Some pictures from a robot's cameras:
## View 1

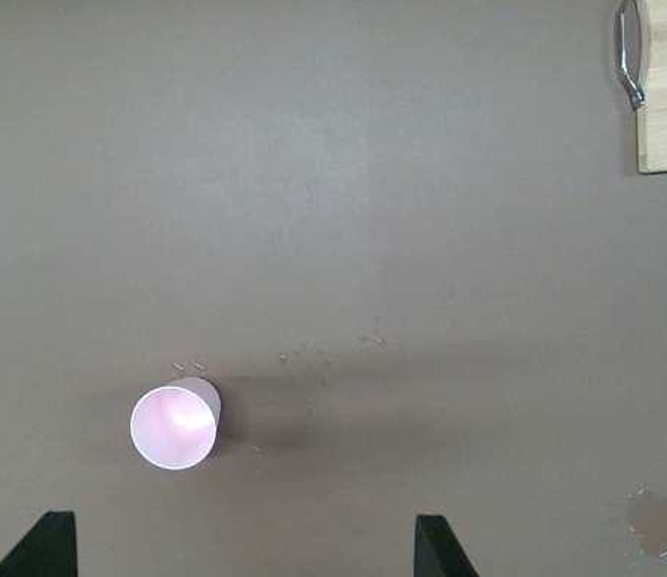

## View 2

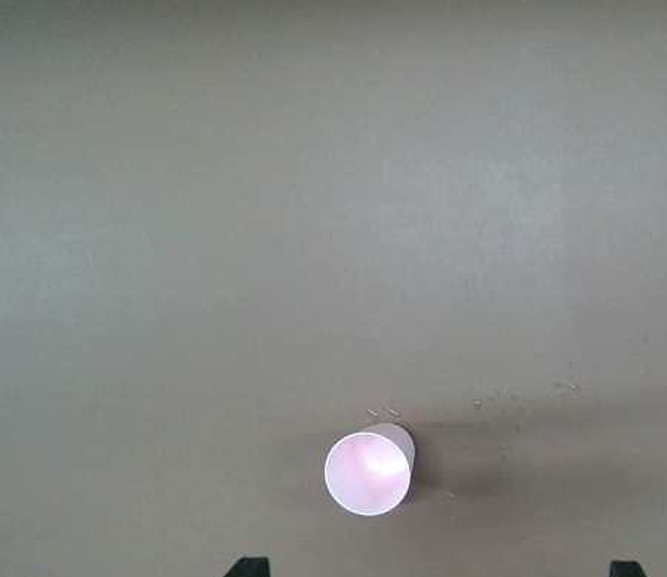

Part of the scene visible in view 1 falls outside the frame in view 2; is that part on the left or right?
right
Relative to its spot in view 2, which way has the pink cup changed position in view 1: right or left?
left
